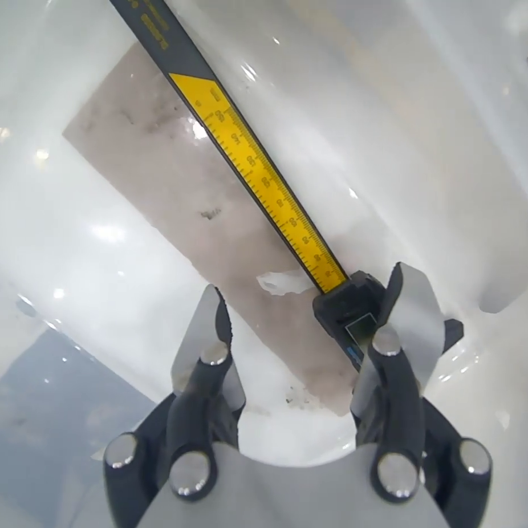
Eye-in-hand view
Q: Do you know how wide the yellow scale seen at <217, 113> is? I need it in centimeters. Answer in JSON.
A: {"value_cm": 1.3}
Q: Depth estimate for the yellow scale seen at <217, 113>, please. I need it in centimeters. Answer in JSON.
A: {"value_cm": 10.4}
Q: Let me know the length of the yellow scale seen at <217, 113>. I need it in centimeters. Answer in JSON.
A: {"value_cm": 10.3}
